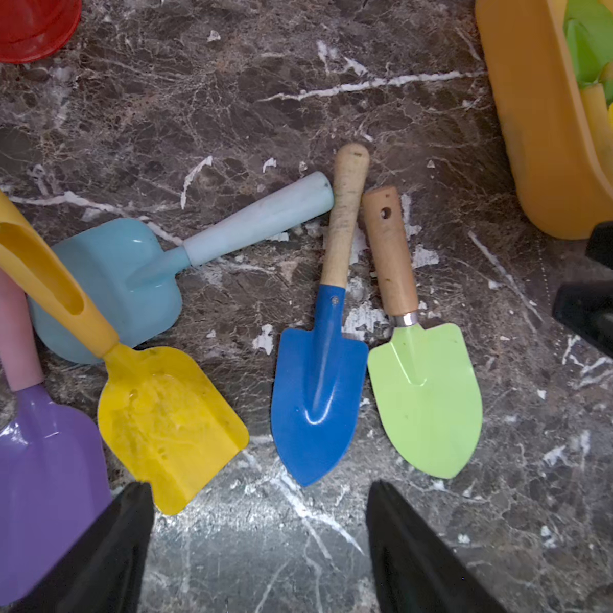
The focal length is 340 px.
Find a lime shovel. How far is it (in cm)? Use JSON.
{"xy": [421, 373], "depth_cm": 24.4}
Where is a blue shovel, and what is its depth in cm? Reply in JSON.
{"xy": [319, 379], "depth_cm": 23.1}
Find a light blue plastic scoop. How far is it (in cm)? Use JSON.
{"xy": [115, 258], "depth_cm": 21.8}
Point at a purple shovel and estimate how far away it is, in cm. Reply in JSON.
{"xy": [40, 471], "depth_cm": 19.5}
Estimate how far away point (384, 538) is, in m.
0.09
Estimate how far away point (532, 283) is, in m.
0.27
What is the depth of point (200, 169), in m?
0.24
